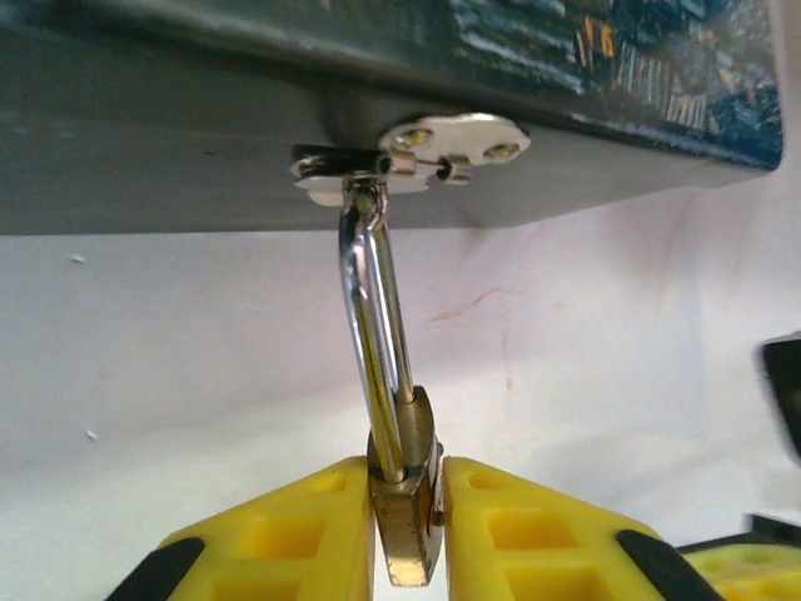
From fingertips to the padlock seen at (412, 502), what's the distance (millimetres)? 17 mm
From fingertips to the painted box seen at (252, 113), what's the distance (millimetres)? 72 mm
